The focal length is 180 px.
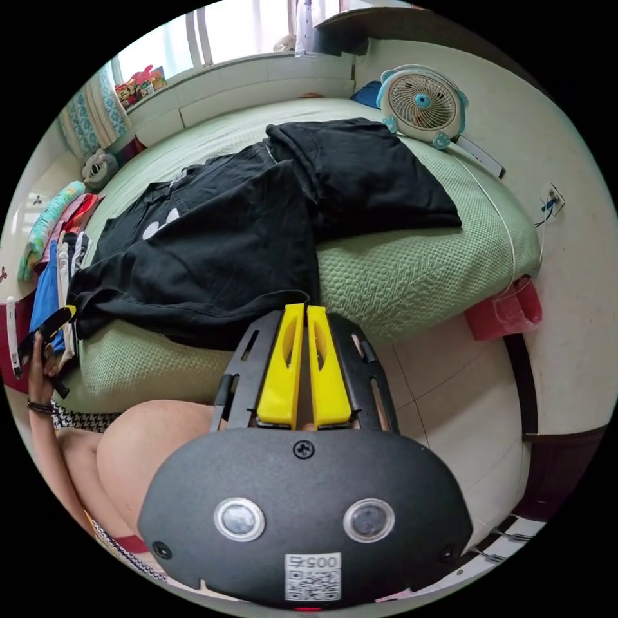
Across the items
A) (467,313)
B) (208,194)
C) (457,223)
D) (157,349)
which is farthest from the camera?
(467,313)

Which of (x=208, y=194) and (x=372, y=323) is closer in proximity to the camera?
(x=372, y=323)

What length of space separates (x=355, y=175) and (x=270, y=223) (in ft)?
0.419

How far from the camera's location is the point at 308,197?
19.4cm

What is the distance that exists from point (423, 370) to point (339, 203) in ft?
2.385

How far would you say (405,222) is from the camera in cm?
21.3

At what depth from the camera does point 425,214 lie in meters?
0.212

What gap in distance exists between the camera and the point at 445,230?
230mm

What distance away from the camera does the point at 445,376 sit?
0.628 metres

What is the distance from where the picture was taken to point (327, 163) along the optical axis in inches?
7.55

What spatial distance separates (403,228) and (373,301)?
121mm

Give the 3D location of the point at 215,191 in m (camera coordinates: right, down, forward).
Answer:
(-0.183, -0.231, 0.270)

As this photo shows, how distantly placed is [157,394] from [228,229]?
0.266m

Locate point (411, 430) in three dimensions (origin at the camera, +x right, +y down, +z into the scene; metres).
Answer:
(0.398, 0.467, 0.568)

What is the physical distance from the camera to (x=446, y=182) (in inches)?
10.86

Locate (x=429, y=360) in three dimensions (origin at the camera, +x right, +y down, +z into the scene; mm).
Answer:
(496, 200, 653)

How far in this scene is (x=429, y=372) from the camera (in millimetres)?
638

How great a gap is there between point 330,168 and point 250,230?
13.0 cm

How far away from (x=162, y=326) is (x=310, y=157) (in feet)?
0.949

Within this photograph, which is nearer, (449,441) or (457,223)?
(457,223)

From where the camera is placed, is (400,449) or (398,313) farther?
(398,313)

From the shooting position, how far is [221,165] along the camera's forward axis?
0.297m

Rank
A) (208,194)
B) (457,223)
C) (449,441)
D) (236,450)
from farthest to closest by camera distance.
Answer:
(449,441) → (208,194) → (457,223) → (236,450)
